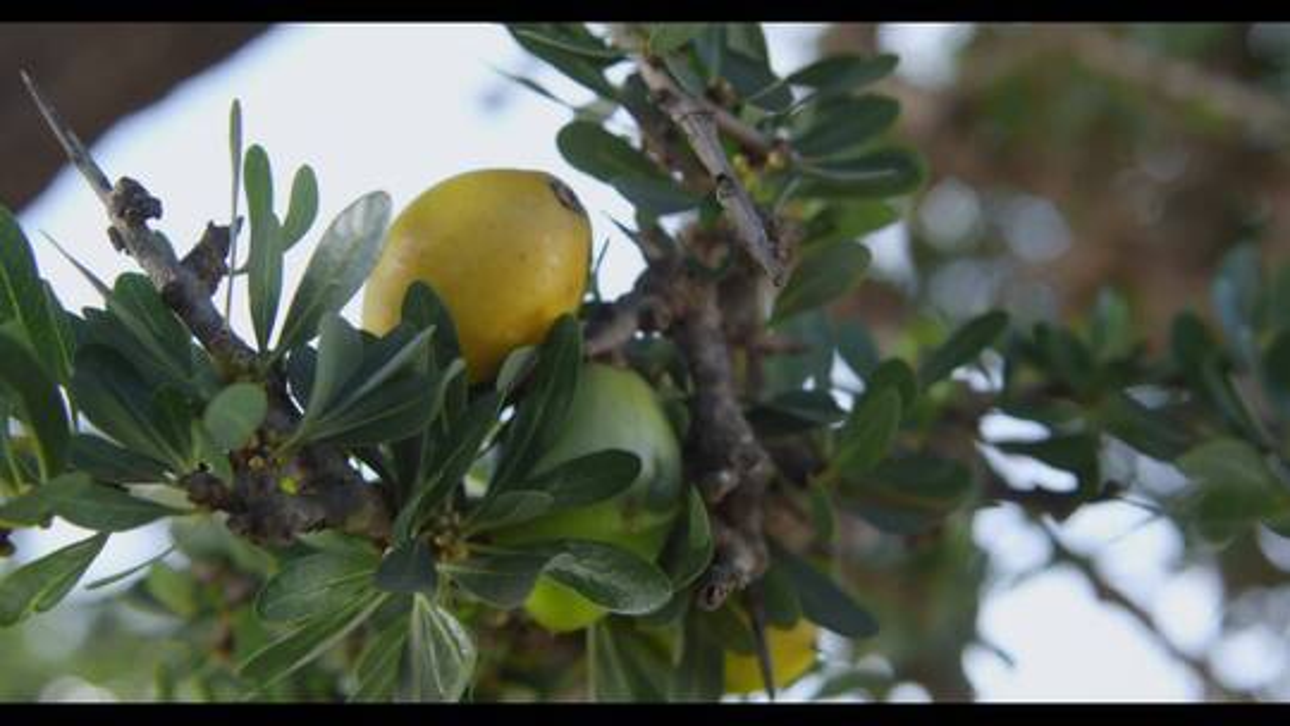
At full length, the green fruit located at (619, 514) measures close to 3.4 cm.
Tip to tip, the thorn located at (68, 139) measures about 1.8 cm.
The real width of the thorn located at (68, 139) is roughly 0.2 cm.
